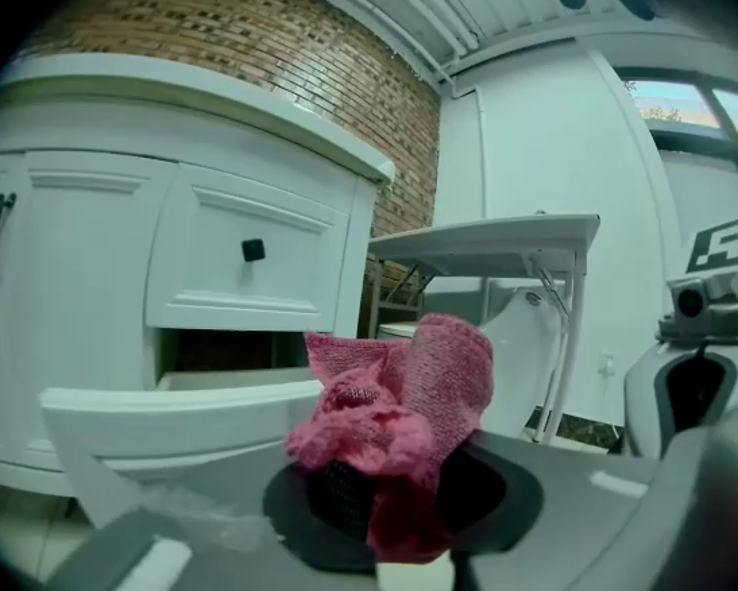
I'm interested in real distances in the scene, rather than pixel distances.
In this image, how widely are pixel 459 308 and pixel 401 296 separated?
352mm

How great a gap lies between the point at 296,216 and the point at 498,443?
0.36m

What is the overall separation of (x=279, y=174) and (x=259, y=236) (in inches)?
4.25

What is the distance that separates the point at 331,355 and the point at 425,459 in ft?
0.23

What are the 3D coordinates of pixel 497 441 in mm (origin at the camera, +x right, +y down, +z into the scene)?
(50, 58, 59)

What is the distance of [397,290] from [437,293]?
33.2 centimetres

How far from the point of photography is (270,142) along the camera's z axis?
282 millimetres

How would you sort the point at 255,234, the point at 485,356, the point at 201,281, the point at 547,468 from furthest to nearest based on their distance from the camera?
the point at 255,234 → the point at 201,281 → the point at 485,356 → the point at 547,468

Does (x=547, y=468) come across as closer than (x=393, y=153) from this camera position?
Yes

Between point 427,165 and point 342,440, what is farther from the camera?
point 427,165

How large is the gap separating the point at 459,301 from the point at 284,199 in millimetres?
1036

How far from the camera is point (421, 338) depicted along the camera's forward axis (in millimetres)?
81

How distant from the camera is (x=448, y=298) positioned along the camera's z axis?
1.14 meters

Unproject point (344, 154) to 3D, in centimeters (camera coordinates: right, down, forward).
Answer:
(-4.7, -25.5, 33.5)

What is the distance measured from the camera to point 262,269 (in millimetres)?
292

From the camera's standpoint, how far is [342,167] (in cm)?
36.7

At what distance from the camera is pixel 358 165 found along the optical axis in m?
0.36

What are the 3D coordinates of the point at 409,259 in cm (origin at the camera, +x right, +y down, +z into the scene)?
(16.8, -15.3, 84.4)

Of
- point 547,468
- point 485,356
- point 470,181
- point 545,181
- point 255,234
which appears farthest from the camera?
point 470,181

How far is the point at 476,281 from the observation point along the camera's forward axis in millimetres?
1036

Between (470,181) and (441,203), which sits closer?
(470,181)

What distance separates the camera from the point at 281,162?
0.30m

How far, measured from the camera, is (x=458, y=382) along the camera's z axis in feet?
0.21
